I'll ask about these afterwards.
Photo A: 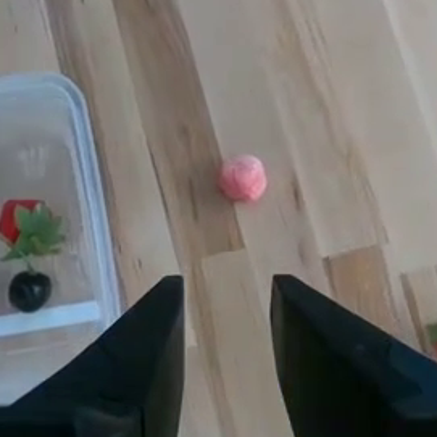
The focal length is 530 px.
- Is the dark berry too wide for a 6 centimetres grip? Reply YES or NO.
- NO
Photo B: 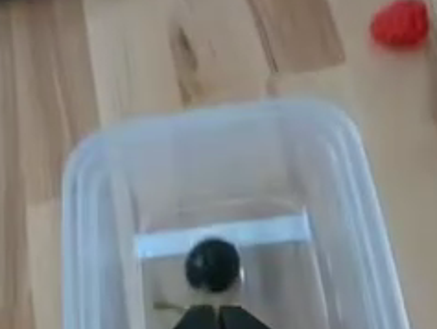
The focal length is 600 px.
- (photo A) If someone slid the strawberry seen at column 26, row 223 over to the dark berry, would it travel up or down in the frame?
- down
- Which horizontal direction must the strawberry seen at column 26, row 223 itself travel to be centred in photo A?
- right
